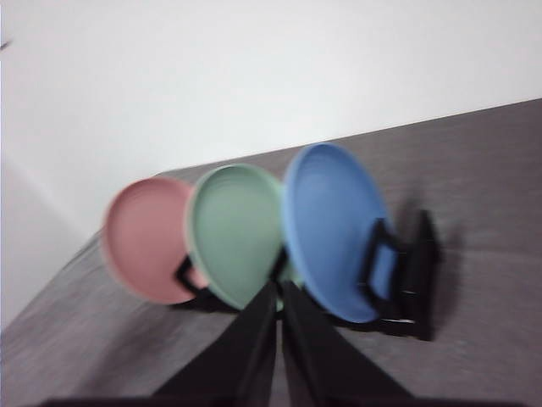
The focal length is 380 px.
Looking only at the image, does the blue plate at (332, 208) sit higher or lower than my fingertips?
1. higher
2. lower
1. higher

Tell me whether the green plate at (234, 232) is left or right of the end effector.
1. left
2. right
1. left

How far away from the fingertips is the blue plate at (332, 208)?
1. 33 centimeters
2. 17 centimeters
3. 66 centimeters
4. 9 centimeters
1. 33 centimeters

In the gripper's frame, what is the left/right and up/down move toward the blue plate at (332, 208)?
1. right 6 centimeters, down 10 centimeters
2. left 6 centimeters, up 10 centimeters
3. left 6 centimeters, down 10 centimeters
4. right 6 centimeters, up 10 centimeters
1. right 6 centimeters, down 10 centimeters

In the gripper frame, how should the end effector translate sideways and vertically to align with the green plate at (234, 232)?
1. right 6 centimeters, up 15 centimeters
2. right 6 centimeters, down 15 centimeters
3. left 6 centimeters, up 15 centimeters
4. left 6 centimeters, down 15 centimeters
4. left 6 centimeters, down 15 centimeters

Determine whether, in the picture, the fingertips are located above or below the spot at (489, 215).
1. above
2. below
2. below

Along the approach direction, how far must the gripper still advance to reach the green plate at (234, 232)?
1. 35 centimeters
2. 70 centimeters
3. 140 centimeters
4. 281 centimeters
1. 35 centimeters

